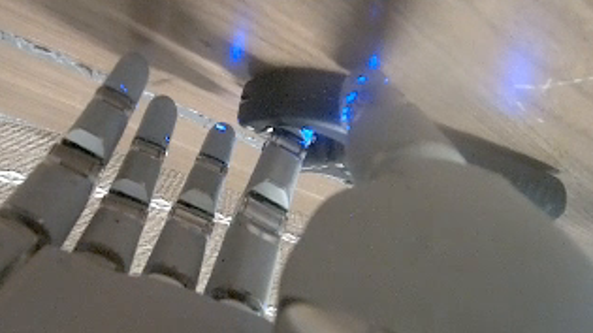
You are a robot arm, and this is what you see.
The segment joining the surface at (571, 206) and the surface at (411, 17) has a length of 214mm.
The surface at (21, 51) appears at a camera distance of 191mm.
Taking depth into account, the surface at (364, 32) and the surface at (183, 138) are 220mm apart.
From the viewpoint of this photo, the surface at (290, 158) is 143mm away.
